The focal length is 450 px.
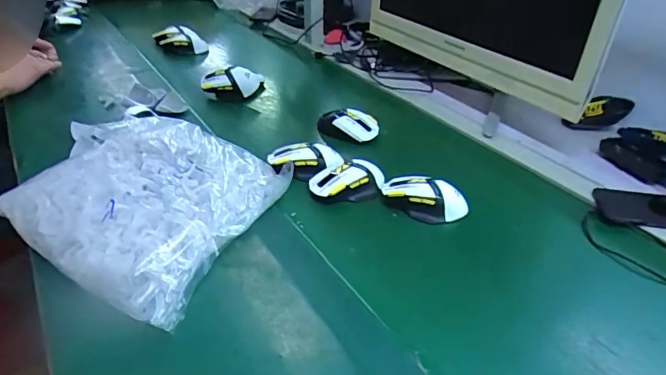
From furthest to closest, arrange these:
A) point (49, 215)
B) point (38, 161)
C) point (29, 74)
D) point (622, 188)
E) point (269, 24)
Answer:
point (269, 24)
point (29, 74)
point (38, 161)
point (622, 188)
point (49, 215)

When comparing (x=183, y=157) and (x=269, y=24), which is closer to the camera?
(x=183, y=157)

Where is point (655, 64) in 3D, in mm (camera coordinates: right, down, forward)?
(553, -211, 769)

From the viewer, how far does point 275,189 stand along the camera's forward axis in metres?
0.642

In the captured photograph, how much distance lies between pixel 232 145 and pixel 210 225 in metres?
0.197

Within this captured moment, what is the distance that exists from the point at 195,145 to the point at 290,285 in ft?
1.004

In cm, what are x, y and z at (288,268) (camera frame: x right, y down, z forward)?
(-5.5, 9.9, 55.3)

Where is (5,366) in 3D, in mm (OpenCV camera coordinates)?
(-766, 418, 1051)

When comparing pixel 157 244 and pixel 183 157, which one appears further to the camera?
pixel 183 157

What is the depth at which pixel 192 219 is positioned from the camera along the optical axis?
22.40 inches

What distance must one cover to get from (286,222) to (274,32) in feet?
3.336

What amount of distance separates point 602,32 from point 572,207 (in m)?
0.276

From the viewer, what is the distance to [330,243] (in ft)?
1.977

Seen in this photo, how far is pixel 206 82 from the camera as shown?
0.984 metres

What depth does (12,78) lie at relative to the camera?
974mm

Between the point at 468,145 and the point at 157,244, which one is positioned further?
the point at 468,145

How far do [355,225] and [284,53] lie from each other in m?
0.919

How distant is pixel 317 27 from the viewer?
128.5 centimetres

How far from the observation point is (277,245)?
577 millimetres

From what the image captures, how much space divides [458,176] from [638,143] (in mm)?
305

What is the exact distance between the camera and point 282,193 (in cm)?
64.8

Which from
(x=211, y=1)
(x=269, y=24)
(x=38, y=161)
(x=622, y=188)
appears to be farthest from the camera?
(x=211, y=1)

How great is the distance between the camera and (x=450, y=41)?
2.994 feet
